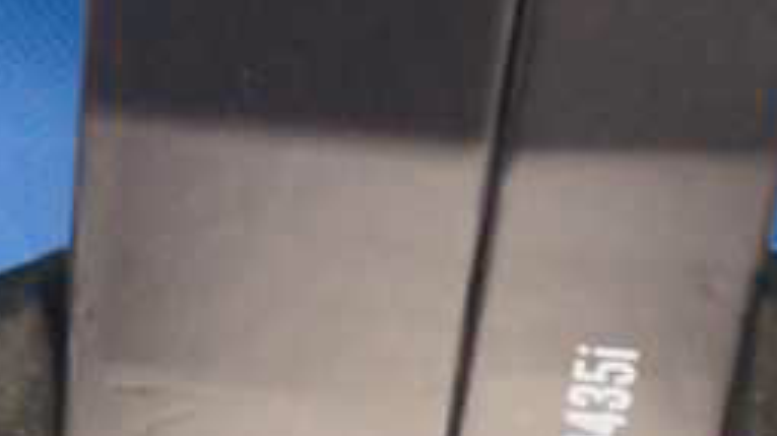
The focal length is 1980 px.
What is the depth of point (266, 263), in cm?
13.8
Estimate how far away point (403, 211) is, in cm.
13.7
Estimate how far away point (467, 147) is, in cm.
13.4
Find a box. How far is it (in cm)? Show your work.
Location: (446, 187)
Edge pixels: (81, 149), (774, 190)
Size in the image = sqrt((774 - 81)**2 + (190 - 149)**2) = 694 px
Actual size ~ 4.7 cm
Depth = focal length * actual size / size in the image = 1980 * 4.7 / 694 = 13.4 cm
